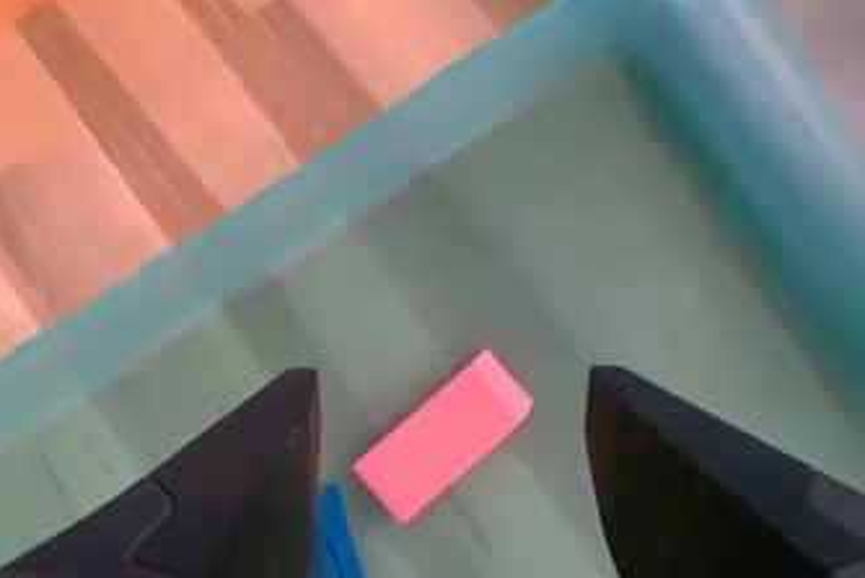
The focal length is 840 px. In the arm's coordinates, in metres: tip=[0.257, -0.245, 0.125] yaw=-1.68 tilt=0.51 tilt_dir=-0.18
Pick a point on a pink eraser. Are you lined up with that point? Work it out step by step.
Pink eraser: pixel (441, 434)
Where the gripper would land: (404, 392)
Offset right in the picture ≈ 0.009 m
Offset up in the picture ≈ -0.011 m
Picture right, in the arm's axes = (cos(yaw), sin(yaw)) = (cos(-1.68), sin(-1.68)) = (-0.109, -0.994)
Picture up, in the arm's axes = (-sin(yaw), cos(yaw)) = (0.994, -0.109)
Move = offset right * picture right + offset up * picture up = 0.009 * (-0.109, -0.994) + (-0.011) * (0.994, -0.109) = (-0.012, -0.008) m
New position = tip + move = (0.257, -0.245) + (-0.012, -0.008) = (0.245, -0.253) m
Length of the move = sqrt((-0.012)^2 + (-0.008)^2) = 0.014 m
Lined up (within 0.02 m)? 0.014 < 0.02, so yes
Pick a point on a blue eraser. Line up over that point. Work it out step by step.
Blue eraser: pixel (337, 576)
Where the gripper would land: (404, 392)
Offset right in the picture ≈ -0.019 m
Offset up in the picture ≈ -0.048 m
Picture right, in the arm's axes = (cos(yaw), sin(yaw)) = (cos(-1.68), sin(-1.68)) = (-0.109, -0.994)
Picture up, in the arm's axes = (-sin(yaw), cos(yaw)) = (0.994, -0.109)
Move = offset right * picture right + offset up * picture up = -0.019 * (-0.109, -0.994) + (-0.048) * (0.994, -0.109) = (-0.046, 0.024) m
New position = tip + move = (0.257, -0.245) + (-0.046, 0.024) = (0.211, -0.221) m
Length of the move = sqrt((-0.046)^2 + 0.024^2) = 0.052 m
Lined up already (within 0.02 m)? 0.052 >= 0.02, so no
